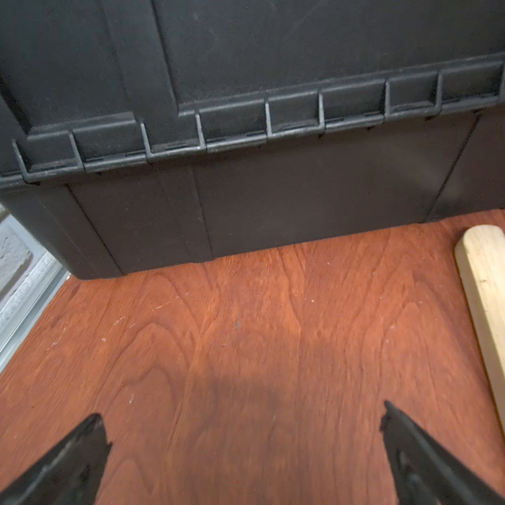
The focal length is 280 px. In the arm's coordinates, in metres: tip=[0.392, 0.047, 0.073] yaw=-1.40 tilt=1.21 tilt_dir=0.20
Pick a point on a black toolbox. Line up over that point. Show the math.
Black toolbox: at (243, 110)
Going straight down, the gripper lands at: (259, 462)
Gap right in the picture ≈ 0.003 m
Gap up in the picture ≈ 0.109 m
Picture right, in the arm's axes = (cos(yaw), sin(yaw)) = (cos(-1.40), sin(-1.40)) = (0.170, -0.985)
Picture up, in the arm's axes = (-sin(yaw), cos(yaw)) = (0.985, 0.170)
Move = gap right * picture right + gap up * picture up = 0.003 * (0.170, -0.985) + 0.109 * (0.985, 0.170) = (0.108, 0.016) m
Target = tip + move = (0.392, 0.047) + (0.108, 0.016) = (0.500, 0.063) m
Distance to move = sqrt(0.108^2 + 0.016^2) = 0.109 m
Lined up already (within 0.02 m)? 0.109 >= 0.02, so no
